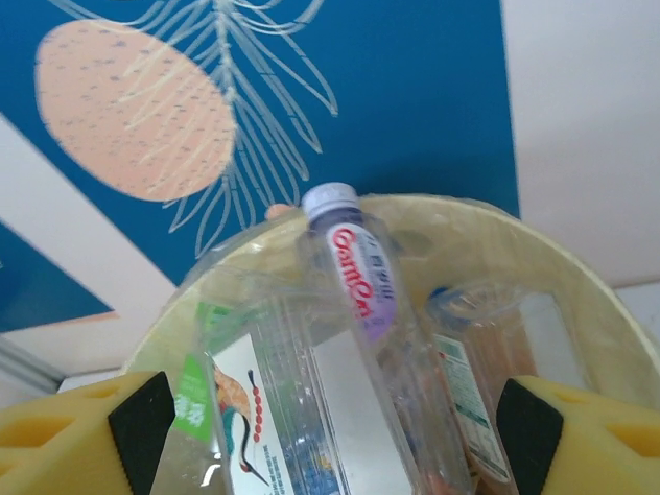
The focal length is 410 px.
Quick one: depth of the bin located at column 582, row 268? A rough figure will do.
182 mm
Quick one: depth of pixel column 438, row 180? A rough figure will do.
381 mm
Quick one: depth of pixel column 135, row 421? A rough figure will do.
80 mm
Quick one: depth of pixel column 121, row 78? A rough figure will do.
329 mm
